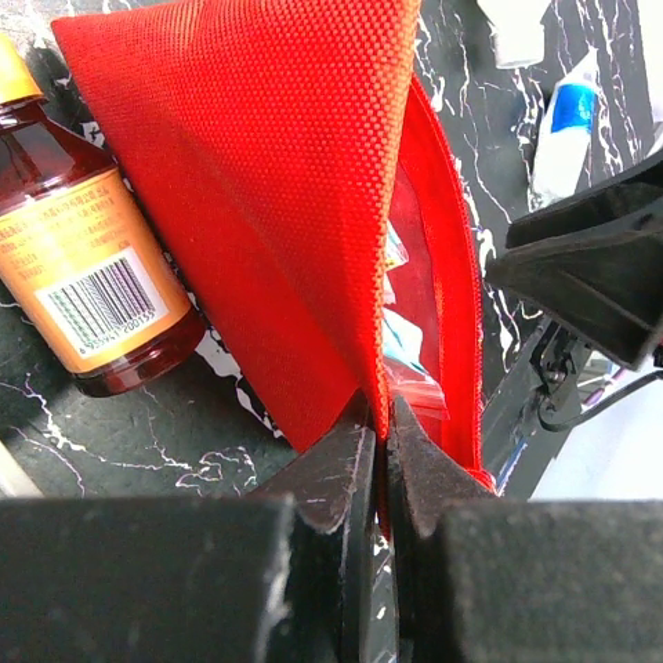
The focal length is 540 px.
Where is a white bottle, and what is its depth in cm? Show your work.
Pixel: (565, 127)
Edge pixels: (541, 124), (590, 133)
Apparent size = √((590 - 541)² + (133 - 124)²) = 50 px
Actual size ≈ 3.5 cm
Depth = focal length × actual size / apparent size = 540 × 3.5 / 50 = 37.8 cm
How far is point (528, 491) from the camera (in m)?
0.458
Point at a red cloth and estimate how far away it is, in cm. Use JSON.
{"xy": [252, 118], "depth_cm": 11.1}
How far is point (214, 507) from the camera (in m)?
0.033
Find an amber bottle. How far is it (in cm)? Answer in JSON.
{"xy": [46, 206], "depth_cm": 14.0}
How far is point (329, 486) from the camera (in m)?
0.082
